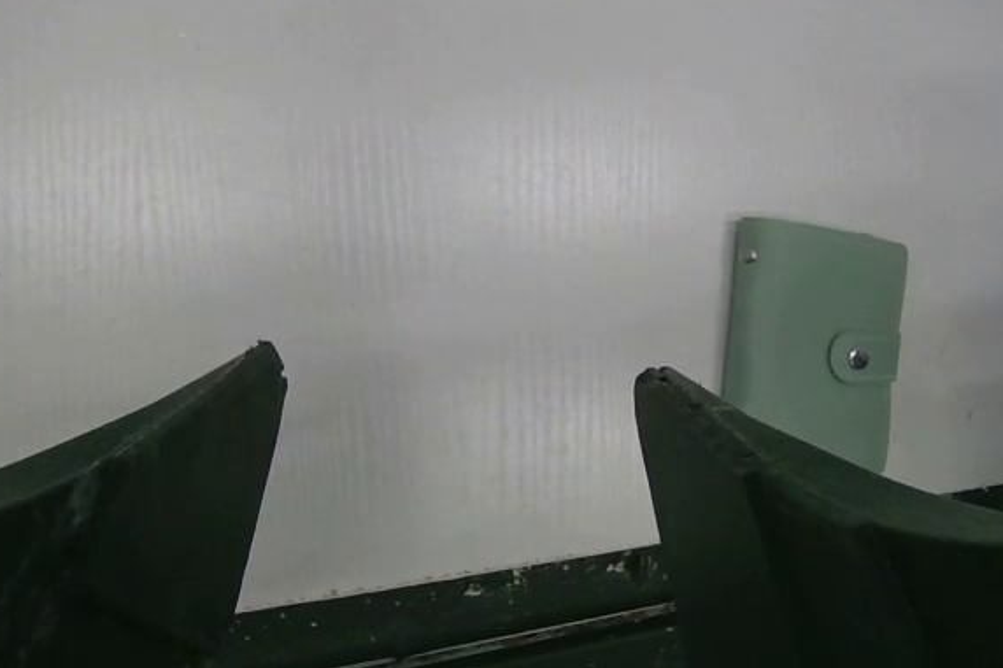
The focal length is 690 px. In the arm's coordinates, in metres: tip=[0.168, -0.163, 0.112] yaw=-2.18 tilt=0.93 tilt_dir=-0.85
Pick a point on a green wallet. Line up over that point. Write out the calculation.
Green wallet: pixel (814, 341)
Where the gripper would land: (380, 356)
Offset right in the image: about 0.176 m
Offset up in the image: about 0.003 m
Image right, in the arm's axes = (cos(yaw), sin(yaw)) = (cos(-2.18), sin(-2.18)) = (-0.572, -0.820)
Image up, in the arm's axes = (-sin(yaw), cos(yaw)) = (0.820, -0.572)
Move = offset right * image right + offset up * image up = 0.176 * (-0.572, -0.820) + 0.003 * (0.820, -0.572) = (-0.098, -0.146) m
Target = tip + move = (0.168, -0.163) + (-0.098, -0.146) = (0.070, -0.309) m
Length of the move = sqrt((-0.098)^2 + (-0.146)^2) = 0.176 m
Lined up before moving (within 0.02 m)? 0.176 >= 0.02, so no
